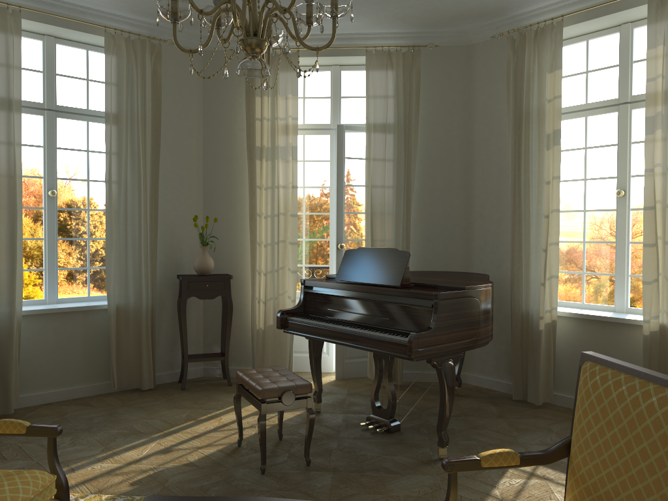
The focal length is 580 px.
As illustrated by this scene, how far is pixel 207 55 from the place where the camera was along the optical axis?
6.16 metres

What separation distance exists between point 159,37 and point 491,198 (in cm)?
371

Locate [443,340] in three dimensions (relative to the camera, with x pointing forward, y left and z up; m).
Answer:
(3.85, -0.73, -0.60)

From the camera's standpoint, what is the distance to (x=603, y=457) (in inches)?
78.3

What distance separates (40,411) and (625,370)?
4.74 meters

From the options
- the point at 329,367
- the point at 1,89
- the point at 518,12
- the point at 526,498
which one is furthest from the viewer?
the point at 329,367

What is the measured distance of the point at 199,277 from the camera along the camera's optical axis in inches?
225

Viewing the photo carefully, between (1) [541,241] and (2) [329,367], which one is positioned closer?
(1) [541,241]

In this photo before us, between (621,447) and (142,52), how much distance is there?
17.2 feet

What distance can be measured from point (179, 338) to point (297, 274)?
55.8 inches

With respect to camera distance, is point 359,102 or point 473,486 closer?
point 473,486

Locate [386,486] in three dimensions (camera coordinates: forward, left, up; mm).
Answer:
(3525, -320, -1441)

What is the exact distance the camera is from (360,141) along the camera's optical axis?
20.3 feet

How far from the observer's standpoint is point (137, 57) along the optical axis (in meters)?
5.51

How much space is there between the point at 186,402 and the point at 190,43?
3.63 m

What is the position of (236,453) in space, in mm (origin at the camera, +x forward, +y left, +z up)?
(4048, 682, -1422)

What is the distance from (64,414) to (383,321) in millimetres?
2874

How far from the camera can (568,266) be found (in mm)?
5504

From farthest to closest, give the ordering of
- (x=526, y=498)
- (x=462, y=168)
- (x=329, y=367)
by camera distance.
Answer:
(x=329, y=367) > (x=462, y=168) > (x=526, y=498)

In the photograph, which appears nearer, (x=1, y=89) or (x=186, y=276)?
(x=1, y=89)

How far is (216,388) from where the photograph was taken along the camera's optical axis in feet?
18.9

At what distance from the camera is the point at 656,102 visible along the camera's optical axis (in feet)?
14.7

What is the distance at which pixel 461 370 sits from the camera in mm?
5537
